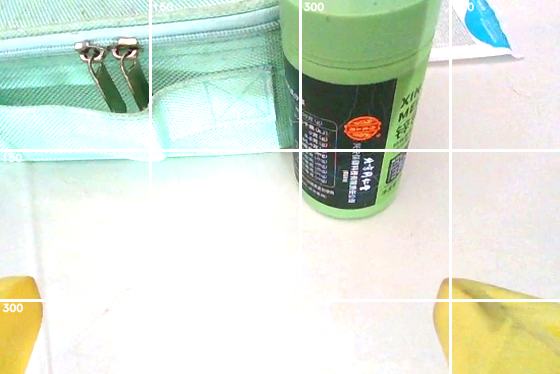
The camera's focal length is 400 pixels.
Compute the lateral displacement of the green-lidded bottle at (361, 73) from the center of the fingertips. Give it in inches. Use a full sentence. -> Measured sideways from the fingers, the position of the green-lidded bottle at (361, 73) is 1.5 in right.
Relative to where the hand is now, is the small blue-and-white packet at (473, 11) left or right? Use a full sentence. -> To grasp the small blue-and-white packet at (473, 11), the jaws have to slide right.
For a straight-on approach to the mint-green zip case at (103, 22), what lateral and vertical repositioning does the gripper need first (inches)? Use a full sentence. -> Along its own axes, the gripper should go toward the mint-green zip case at (103, 22) by 2.1 in left and 1.9 in up.
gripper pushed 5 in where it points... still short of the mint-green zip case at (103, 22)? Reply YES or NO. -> NO
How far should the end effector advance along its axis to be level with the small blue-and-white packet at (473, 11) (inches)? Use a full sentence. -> Only counting the approach direction, the small blue-and-white packet at (473, 11) is forward of the fingertip plane by 8.2 in.
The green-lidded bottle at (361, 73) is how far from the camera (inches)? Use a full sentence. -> In this image, the depth of the green-lidded bottle at (361, 73) is roughly 4.7 in.
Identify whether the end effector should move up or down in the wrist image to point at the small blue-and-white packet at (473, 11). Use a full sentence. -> Seen from the hand camera, aiming at the small blue-and-white packet at (473, 11) calls for a shift up.
